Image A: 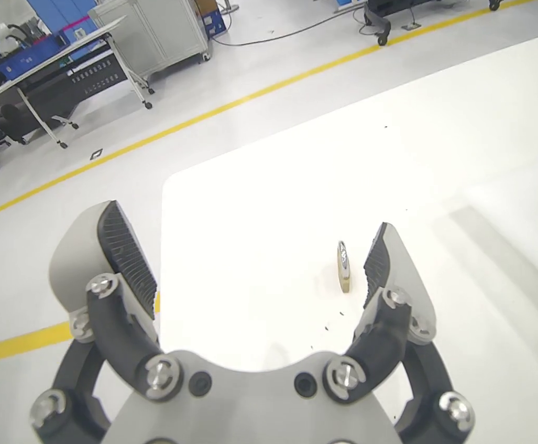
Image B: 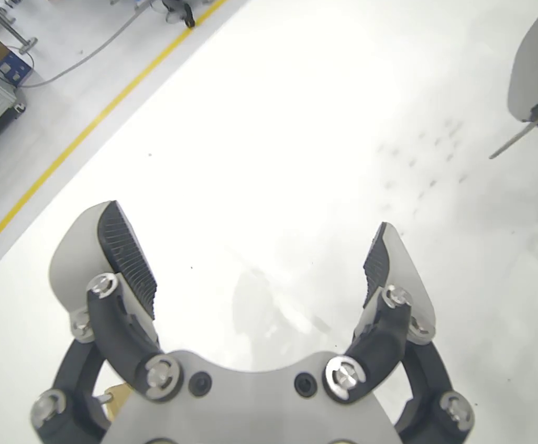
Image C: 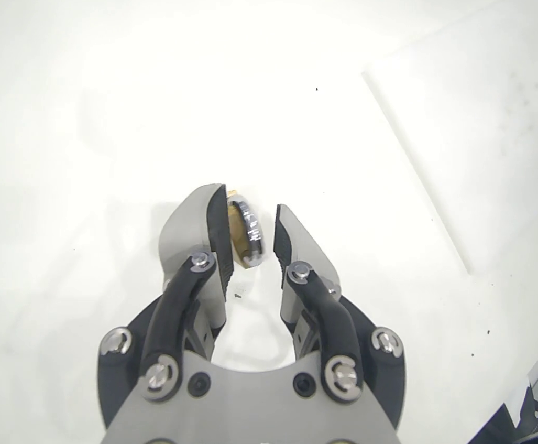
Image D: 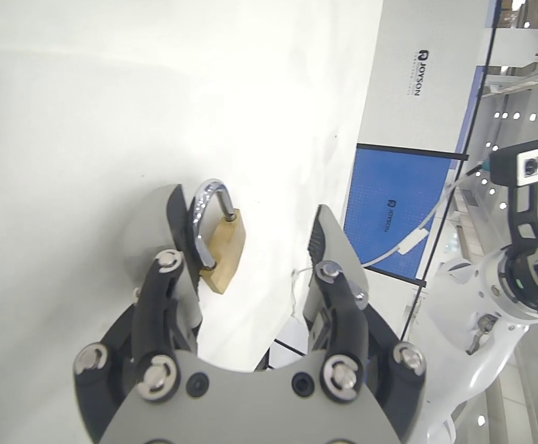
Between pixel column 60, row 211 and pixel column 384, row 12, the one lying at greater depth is pixel column 384, row 12.
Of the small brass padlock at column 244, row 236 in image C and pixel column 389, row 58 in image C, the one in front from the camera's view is the small brass padlock at column 244, row 236 in image C.
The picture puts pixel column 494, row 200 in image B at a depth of nineteen centimetres.
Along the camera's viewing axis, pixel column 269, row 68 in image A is two hundred seventeen centimetres out.
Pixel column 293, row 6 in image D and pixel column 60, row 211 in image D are nineteen centimetres apart.
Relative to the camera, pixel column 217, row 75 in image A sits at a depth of two hundred thirty-eight centimetres.
